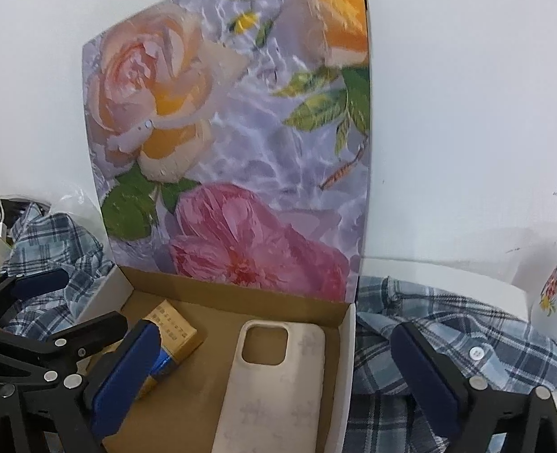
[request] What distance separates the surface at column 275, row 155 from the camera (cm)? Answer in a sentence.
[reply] The depth is 19.6 cm.
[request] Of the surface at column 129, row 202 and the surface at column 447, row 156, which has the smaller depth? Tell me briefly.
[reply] The surface at column 447, row 156, it seems.
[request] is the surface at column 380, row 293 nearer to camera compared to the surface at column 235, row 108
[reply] no
